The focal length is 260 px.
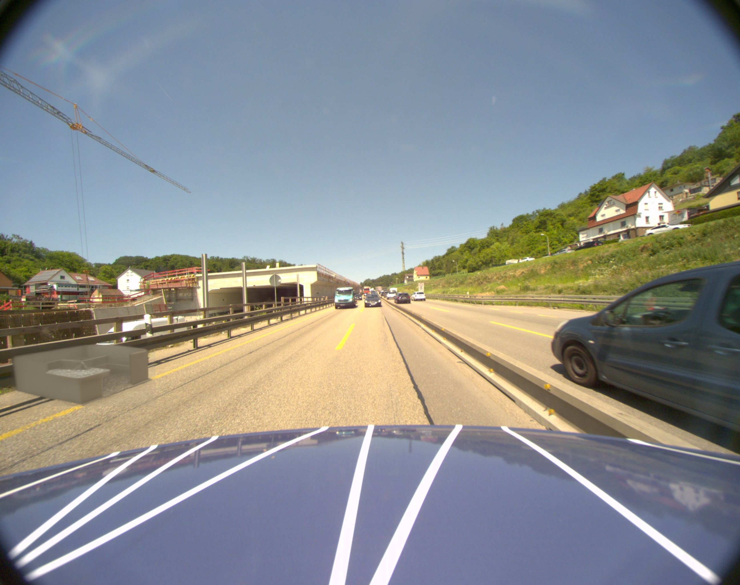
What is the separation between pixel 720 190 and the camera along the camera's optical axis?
135ft

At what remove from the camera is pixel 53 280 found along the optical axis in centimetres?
7720

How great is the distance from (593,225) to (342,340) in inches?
2996

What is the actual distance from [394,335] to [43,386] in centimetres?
848

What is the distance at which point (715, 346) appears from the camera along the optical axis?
257 cm

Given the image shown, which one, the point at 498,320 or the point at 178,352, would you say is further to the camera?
the point at 498,320

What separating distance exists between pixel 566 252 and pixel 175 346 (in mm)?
59689

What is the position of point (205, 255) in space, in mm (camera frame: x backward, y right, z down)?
(-16020, -10200, -2455)

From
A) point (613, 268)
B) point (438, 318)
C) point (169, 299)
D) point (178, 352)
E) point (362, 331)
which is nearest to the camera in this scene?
point (178, 352)

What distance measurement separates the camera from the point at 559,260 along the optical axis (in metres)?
43.7

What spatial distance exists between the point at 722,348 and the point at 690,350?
311 mm

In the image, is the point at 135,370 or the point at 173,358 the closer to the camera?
the point at 135,370

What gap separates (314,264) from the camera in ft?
134

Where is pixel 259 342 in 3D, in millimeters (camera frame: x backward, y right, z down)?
(-9778, -4201, 1756)

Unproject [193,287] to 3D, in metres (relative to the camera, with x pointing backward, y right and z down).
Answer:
(-41.21, -28.25, -1.26)

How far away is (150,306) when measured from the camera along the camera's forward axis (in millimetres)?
36138

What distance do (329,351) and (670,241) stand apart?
3760 cm

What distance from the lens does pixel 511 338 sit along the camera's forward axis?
8514mm

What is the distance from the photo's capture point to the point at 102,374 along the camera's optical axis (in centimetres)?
617

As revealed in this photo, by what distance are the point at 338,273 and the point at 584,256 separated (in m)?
47.0

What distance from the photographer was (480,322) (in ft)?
42.0

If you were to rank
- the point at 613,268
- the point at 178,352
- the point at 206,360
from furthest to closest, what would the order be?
the point at 613,268
the point at 178,352
the point at 206,360

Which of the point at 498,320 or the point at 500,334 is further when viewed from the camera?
the point at 498,320
